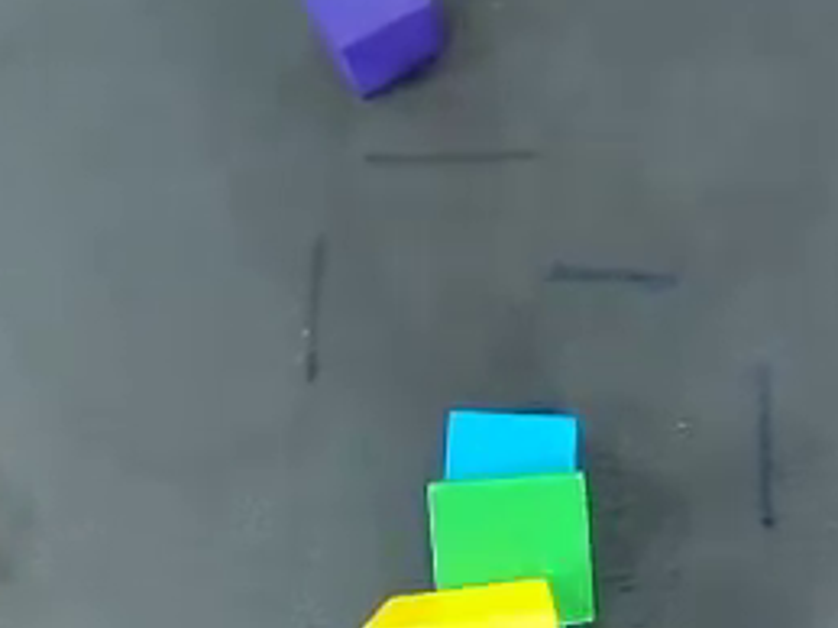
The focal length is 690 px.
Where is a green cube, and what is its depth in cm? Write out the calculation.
Position in the image: (516, 526)
Endpoints: (435, 558), (590, 546)
Span in the image = sqrt((590 - 435)^2 + (558 - 546)^2) = 155 px
Actual span ≈ 3.0 cm
Depth = focal length * actual span / span in the image = 690 * 3.0 / 155 = 13.4 cm
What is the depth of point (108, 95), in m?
0.20
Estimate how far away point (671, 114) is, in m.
0.20
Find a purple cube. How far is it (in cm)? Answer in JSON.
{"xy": [380, 21], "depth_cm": 17.1}
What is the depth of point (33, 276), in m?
0.20
